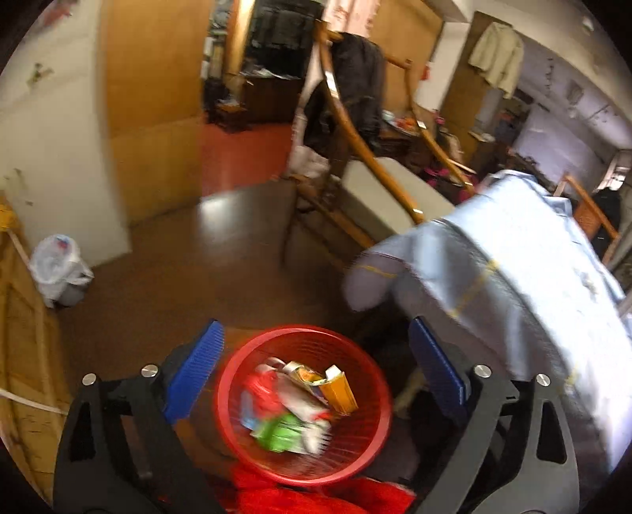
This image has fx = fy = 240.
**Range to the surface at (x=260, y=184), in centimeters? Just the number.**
164.3

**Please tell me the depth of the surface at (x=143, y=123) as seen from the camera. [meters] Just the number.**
0.877

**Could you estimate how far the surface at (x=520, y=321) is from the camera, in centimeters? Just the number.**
15.7

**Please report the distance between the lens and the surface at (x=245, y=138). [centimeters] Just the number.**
241.5

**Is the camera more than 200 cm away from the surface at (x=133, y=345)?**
No

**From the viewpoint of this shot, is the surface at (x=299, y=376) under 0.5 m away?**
Yes

